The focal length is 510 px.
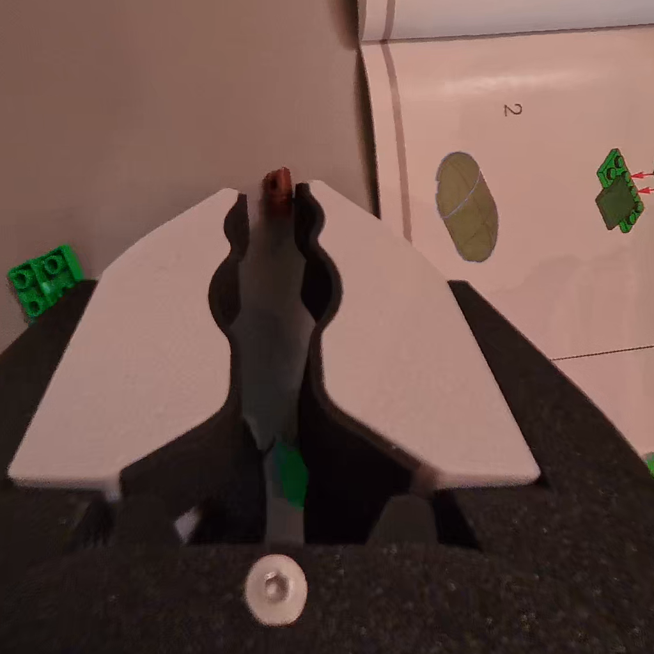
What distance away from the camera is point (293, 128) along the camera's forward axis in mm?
141

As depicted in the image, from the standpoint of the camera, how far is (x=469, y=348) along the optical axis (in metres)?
0.085

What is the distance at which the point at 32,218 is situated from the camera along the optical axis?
131 millimetres

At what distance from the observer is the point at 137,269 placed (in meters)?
0.093

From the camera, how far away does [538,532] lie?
0.215 feet

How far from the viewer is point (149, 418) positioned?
0.071 meters

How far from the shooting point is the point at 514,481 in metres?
0.070

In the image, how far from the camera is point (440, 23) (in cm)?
14.0

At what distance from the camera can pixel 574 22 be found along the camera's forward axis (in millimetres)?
148
